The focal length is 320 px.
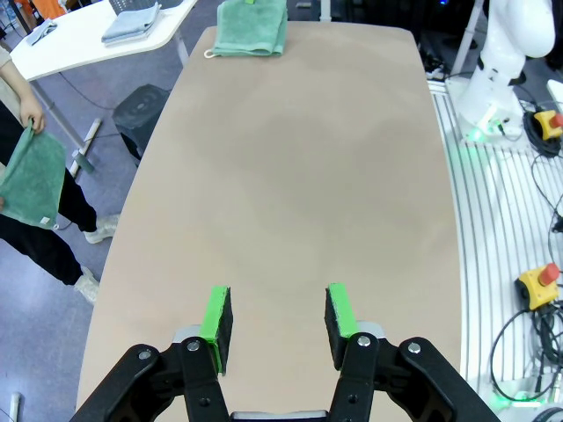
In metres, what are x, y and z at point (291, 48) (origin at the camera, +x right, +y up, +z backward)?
(0.032, 0.423, -0.718)

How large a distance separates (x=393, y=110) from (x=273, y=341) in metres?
0.49

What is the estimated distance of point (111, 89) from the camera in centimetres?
212.1

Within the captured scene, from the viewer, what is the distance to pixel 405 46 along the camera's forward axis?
2.287 ft

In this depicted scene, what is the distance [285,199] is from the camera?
0.53 m

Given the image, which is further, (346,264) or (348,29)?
(348,29)

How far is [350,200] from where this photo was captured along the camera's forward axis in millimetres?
515

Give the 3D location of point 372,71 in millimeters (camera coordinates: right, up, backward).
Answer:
(214, 336, -655)

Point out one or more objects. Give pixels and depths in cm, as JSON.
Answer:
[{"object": "towel", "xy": [251, 26], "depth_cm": 70.4}]

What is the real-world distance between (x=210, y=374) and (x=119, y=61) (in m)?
2.94

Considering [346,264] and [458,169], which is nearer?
[346,264]

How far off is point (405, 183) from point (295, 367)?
34.7cm

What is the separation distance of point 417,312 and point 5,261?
2.24 metres

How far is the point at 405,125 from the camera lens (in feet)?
1.89

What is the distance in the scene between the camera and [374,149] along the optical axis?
1.823 ft

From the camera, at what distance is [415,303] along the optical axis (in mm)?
429

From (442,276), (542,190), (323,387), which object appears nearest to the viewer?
(323,387)

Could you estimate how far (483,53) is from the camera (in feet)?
1.90
